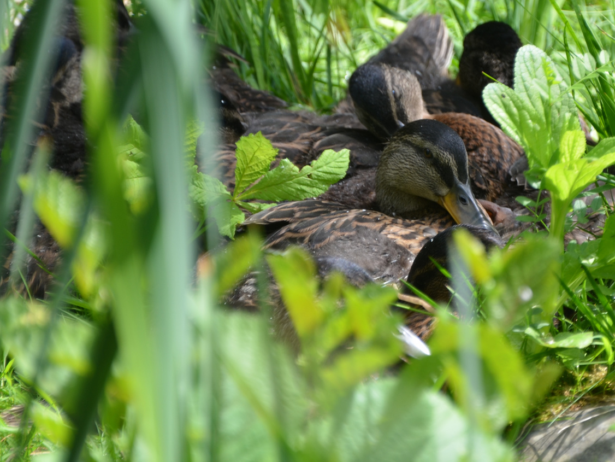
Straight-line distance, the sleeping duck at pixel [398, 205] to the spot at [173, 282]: 58cm.
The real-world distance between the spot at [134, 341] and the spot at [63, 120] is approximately 67cm.
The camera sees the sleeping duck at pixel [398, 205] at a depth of 100cm.
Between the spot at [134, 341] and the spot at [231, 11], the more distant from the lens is the spot at [231, 11].
